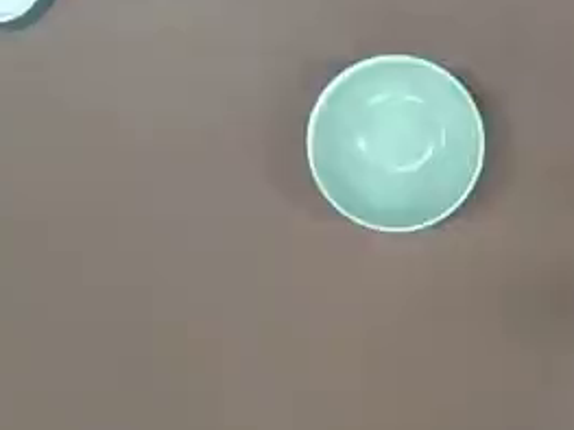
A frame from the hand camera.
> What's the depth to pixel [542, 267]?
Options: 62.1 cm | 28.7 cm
62.1 cm
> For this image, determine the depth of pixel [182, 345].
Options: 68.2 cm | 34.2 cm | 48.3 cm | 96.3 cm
68.2 cm
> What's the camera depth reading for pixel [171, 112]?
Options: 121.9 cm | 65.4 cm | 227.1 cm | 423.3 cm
65.4 cm
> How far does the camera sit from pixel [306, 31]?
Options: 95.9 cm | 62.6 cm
62.6 cm
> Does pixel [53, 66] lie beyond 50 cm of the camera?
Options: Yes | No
Yes
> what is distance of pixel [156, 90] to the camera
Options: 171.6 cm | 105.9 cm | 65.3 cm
65.3 cm
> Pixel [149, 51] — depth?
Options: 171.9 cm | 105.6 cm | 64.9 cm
64.9 cm
